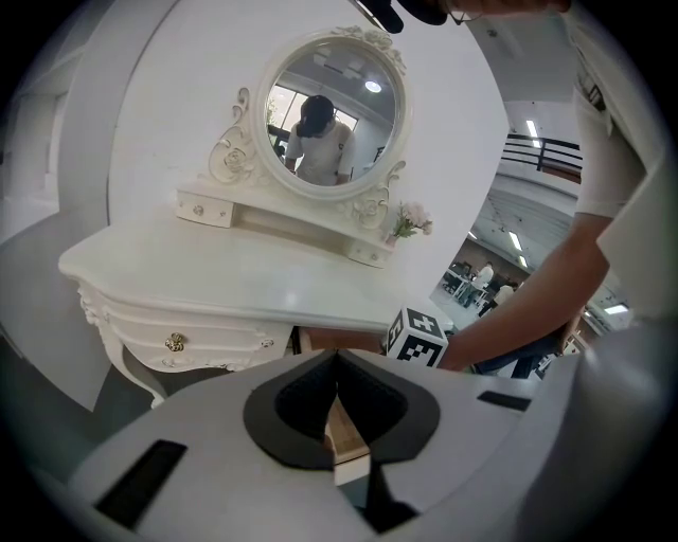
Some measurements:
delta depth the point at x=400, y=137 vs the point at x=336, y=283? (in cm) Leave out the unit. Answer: 8.8
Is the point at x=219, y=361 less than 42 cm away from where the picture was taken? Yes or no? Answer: yes
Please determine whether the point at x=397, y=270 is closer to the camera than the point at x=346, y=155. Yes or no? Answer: no
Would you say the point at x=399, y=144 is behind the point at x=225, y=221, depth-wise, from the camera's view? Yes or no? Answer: yes
